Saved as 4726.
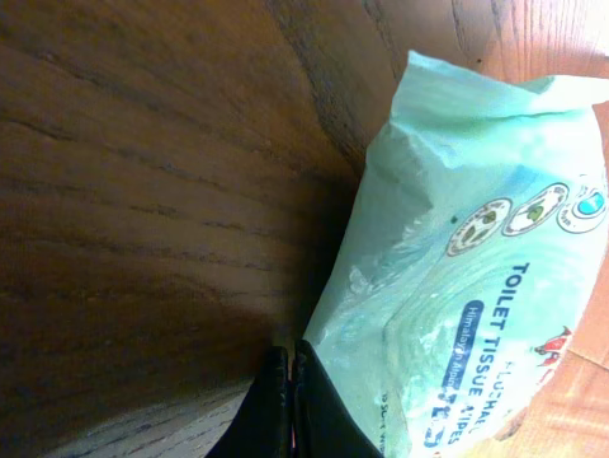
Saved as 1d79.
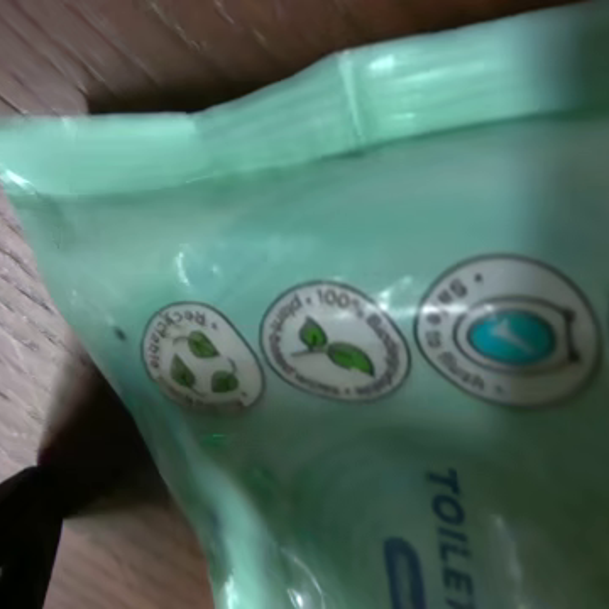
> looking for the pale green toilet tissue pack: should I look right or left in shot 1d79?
right
